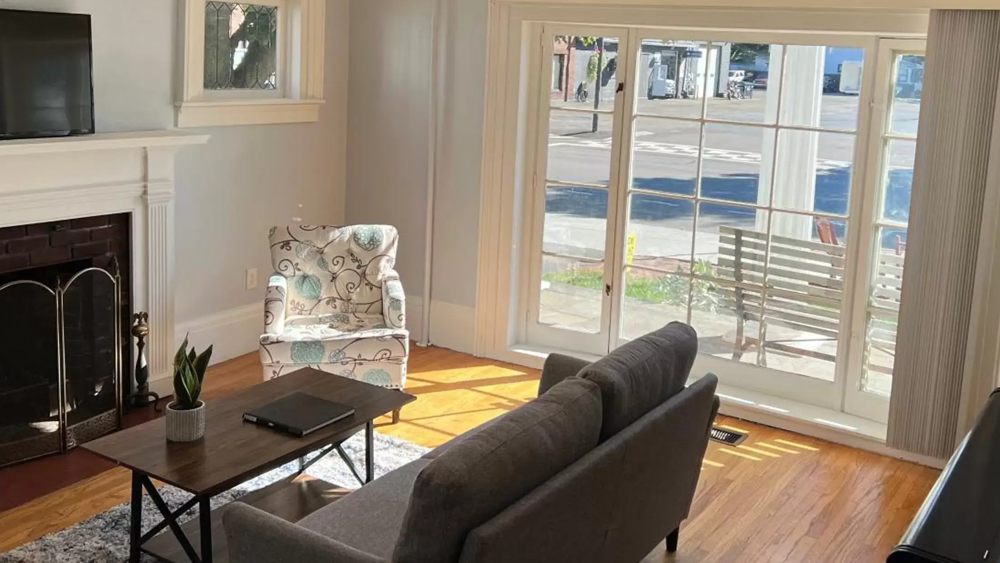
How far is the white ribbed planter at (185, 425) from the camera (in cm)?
319.7
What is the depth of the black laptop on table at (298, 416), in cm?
341.0
